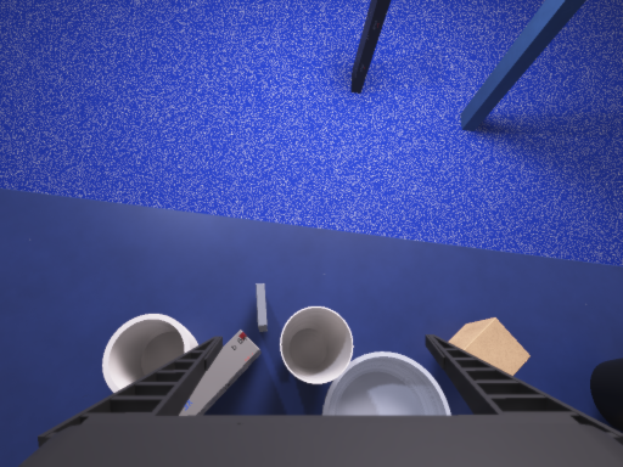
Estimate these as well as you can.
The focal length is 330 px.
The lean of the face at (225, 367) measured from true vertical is 90 degrees.
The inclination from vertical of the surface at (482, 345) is 90 degrees.
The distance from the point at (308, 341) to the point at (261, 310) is 8.0 cm.
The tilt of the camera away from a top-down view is 23 degrees.
